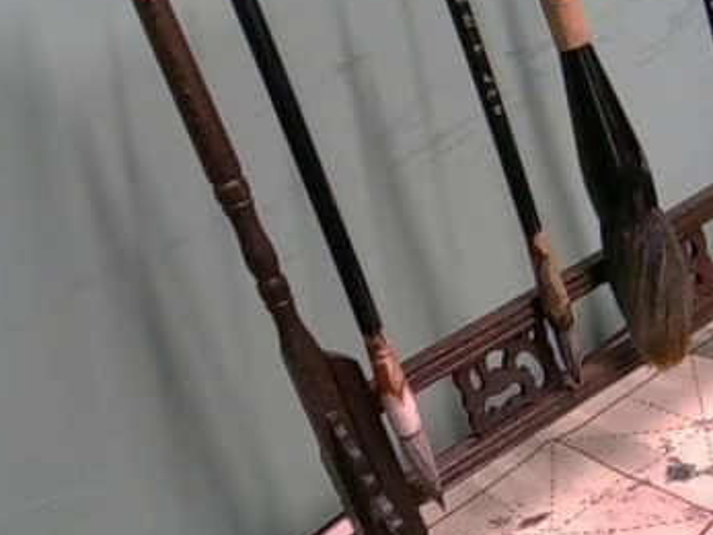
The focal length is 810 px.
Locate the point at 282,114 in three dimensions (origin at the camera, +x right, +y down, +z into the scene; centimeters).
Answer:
(-3.4, -7.1, 36.8)

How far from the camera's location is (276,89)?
0.364 meters

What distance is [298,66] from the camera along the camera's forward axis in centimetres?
51.3

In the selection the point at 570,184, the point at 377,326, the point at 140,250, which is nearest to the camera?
the point at 377,326

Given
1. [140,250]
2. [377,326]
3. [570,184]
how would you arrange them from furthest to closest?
[570,184] → [140,250] → [377,326]

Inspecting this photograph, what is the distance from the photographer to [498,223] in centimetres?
59.8

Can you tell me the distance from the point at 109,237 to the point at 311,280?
134mm

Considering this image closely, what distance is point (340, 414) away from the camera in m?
0.377

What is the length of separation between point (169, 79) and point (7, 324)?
22.9 cm

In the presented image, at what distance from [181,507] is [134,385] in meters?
0.090

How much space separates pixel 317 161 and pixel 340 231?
0.035 meters

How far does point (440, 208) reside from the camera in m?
0.574

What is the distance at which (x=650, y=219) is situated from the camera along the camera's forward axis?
0.412 metres

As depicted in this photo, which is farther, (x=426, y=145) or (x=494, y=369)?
(x=426, y=145)

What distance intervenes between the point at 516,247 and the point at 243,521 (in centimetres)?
27.4

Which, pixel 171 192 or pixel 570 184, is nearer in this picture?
pixel 171 192

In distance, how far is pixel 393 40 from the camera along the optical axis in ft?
1.768

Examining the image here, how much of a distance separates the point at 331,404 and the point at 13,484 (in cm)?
23.5

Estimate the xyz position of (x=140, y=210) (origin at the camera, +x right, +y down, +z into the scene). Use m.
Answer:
(-0.135, -0.035, 0.493)

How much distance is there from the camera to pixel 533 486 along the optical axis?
522mm

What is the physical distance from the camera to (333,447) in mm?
377

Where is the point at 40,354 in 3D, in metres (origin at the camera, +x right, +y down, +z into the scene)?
(-0.193, 0.053, 0.478)
